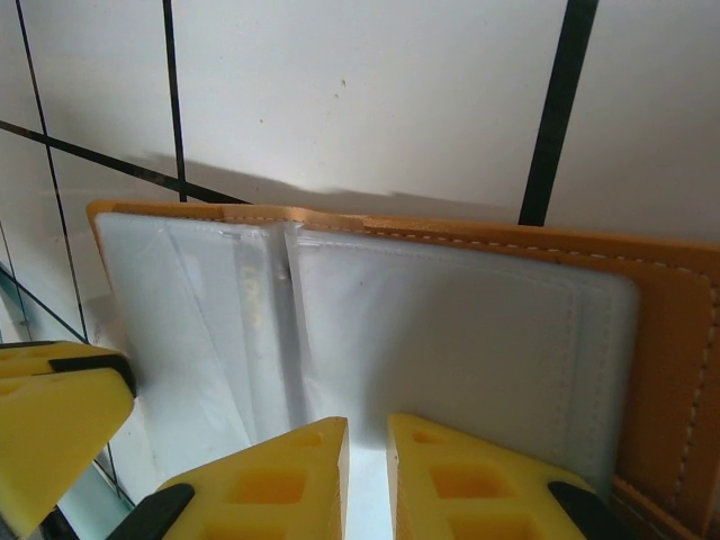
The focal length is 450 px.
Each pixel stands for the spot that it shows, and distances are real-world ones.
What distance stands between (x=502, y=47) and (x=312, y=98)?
0.130 feet

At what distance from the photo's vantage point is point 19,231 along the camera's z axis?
0.242 meters

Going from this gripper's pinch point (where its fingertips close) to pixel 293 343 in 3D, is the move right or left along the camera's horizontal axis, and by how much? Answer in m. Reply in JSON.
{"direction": "left", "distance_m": 0.018}

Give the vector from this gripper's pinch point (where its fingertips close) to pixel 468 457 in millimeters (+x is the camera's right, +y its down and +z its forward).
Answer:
(15, -5, -22)

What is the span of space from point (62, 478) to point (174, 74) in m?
0.110

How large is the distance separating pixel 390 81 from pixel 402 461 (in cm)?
6.4

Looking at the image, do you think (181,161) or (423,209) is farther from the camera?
(181,161)

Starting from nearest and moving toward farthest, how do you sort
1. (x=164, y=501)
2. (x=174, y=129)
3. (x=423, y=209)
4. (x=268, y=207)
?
(x=164, y=501)
(x=423, y=209)
(x=268, y=207)
(x=174, y=129)

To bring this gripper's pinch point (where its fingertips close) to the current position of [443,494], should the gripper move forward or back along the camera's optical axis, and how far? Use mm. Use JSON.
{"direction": "back", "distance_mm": 24}

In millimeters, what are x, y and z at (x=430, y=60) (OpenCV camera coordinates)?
(12, -35, 73)

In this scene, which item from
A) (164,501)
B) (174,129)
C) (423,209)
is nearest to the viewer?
(164,501)

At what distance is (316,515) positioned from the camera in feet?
0.185

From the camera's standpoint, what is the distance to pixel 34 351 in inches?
5.76

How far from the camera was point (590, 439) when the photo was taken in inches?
2.65

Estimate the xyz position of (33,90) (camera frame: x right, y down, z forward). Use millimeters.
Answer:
(-131, -74, 177)

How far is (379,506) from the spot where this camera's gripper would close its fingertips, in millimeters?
25

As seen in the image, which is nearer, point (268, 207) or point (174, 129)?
point (268, 207)

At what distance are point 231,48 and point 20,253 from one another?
0.747ft

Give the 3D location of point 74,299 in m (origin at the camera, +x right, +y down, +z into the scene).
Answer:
(-0.140, 0.012, 0.217)

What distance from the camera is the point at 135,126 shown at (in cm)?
13.6

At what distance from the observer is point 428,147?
7.8 centimetres

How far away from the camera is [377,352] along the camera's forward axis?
8.9 centimetres

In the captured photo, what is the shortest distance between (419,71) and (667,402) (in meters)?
0.063

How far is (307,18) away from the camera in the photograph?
0.282 ft

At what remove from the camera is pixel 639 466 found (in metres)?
0.067

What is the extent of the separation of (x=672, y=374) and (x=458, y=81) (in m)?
0.053
